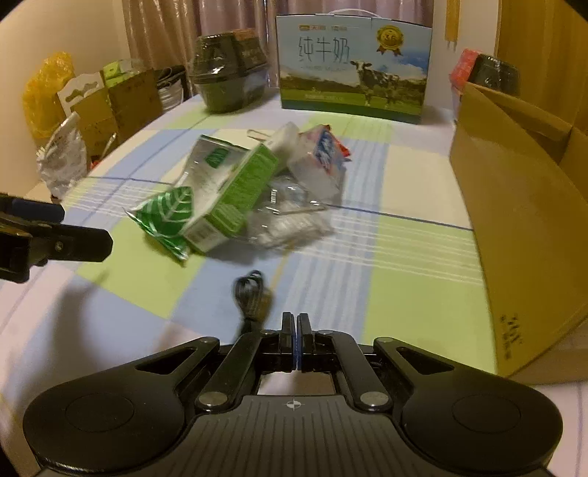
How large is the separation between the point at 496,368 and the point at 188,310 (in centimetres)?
24.6

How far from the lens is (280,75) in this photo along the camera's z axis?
17.48 inches

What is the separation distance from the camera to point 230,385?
0.062 meters

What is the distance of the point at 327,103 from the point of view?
46.5 cm

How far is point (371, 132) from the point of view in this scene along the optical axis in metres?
0.413

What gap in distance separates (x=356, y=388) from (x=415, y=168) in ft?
1.135

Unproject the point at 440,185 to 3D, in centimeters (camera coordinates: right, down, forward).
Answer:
(18.9, -8.7, 30.9)

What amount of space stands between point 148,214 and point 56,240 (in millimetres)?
141

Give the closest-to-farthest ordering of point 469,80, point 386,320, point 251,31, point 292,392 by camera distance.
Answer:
point 292,392 → point 386,320 → point 469,80 → point 251,31

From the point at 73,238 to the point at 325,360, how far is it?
5.42 inches

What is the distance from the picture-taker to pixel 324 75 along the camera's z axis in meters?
0.425

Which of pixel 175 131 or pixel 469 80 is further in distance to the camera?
pixel 175 131

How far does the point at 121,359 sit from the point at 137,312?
4.4 cm

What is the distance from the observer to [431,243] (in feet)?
0.801

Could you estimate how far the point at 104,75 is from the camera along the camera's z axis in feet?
3.145

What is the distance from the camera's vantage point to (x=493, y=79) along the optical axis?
29.1 centimetres

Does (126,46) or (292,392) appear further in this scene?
(126,46)

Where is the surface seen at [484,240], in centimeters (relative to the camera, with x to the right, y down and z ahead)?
(18.5, -1.3, 21.9)

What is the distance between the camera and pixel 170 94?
121.2cm

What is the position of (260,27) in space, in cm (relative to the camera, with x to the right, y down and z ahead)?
(-16.7, -116.3, 105.2)

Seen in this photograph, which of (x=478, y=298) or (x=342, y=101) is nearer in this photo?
(x=478, y=298)

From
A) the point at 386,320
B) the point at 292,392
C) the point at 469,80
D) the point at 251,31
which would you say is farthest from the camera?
the point at 251,31

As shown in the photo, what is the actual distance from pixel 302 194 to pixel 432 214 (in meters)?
0.144
